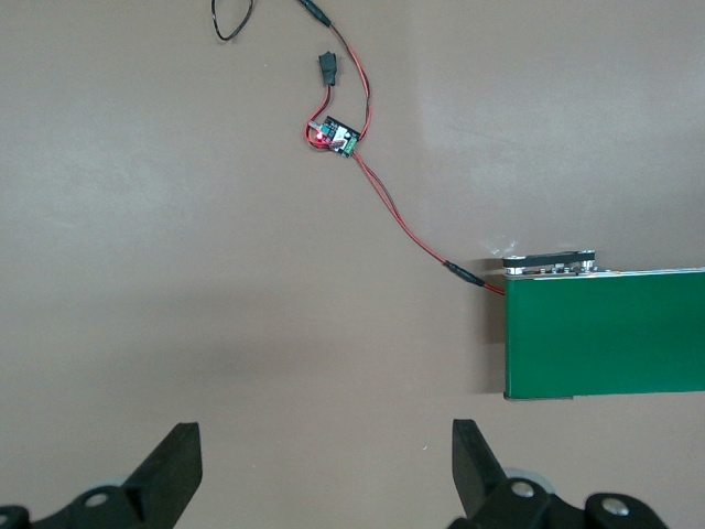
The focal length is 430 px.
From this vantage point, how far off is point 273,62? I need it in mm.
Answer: ~547 millimeters.
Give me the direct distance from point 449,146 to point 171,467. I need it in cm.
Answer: ~51.5 centimeters.
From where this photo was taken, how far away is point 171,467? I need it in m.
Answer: ~0.125 meters.
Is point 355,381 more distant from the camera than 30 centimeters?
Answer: Yes.
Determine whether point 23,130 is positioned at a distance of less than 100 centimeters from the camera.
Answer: Yes.
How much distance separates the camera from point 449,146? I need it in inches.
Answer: ~21.9 inches.
